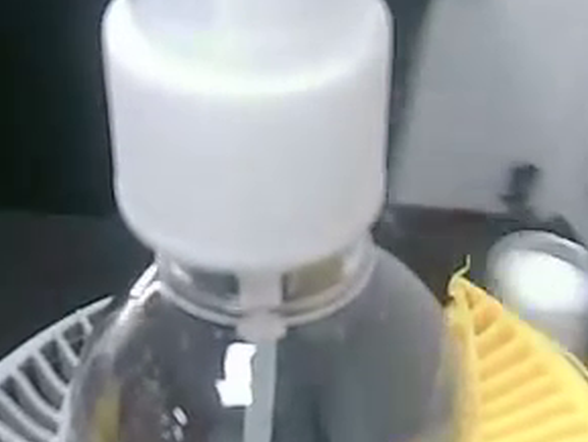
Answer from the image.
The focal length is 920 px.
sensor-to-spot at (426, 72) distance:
184 cm
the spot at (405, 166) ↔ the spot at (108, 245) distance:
152 cm
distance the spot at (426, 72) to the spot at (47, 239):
148 cm
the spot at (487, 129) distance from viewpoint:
182 cm
